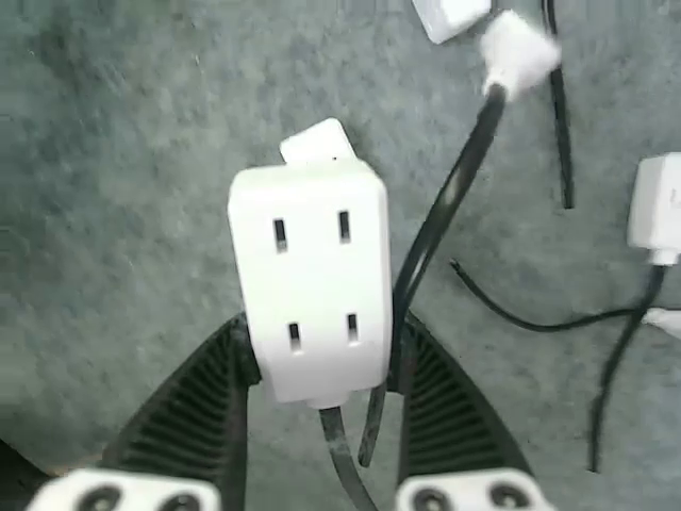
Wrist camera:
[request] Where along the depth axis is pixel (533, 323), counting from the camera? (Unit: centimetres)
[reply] The camera is 26.8 cm from pixel (533, 323).
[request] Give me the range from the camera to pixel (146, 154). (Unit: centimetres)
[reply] Roughly 22.4 cm.
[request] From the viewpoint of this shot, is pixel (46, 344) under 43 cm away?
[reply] Yes
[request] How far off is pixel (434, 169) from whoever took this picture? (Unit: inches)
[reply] The depth is 9.6 in.
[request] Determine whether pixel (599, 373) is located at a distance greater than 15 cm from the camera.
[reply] Yes
